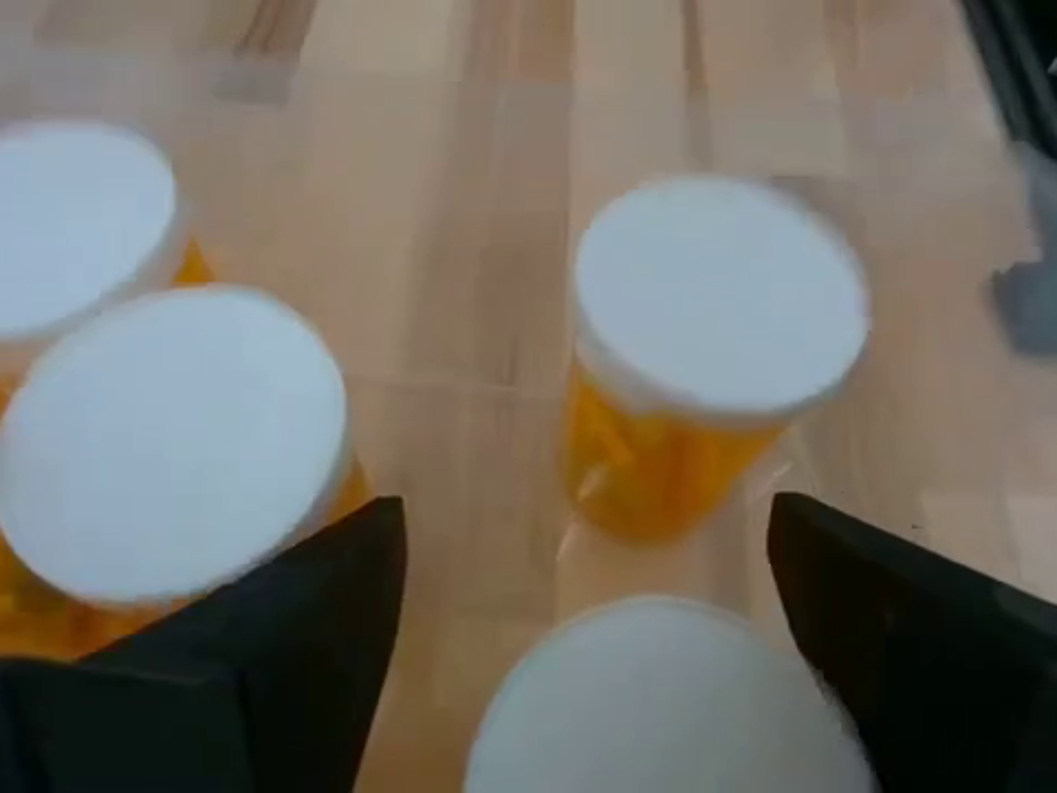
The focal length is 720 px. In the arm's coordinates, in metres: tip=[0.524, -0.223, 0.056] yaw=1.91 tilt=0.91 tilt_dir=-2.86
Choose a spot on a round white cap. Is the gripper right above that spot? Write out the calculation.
Round white cap: pixel (175, 459)
Going straight down, the gripper lands at: (558, 618)
Error right in the image ≈ -0.056 m
Error up in the image ≈ -0.002 m
Image right, in the arm's axes = (cos(yaw), sin(yaw)) = (cos(1.91), sin(1.91)) = (-0.333, 0.943)
Image up, in the arm's axes = (-sin(yaw), cos(yaw)) = (-0.943, -0.333)
Move = error right * image right + error up * image up = -0.056 * (-0.333, 0.943) + (-0.002) * (-0.943, -0.333) = (0.021, -0.052) m
New position = tip + move = (0.524, -0.223) + (0.021, -0.052) = (0.545, -0.275) m
Length of the move = sqrt(0.021^2 + (-0.052)^2) = 0.056 m
Lined up (within 0.02 m)? 0.056 >= 0.02, so no
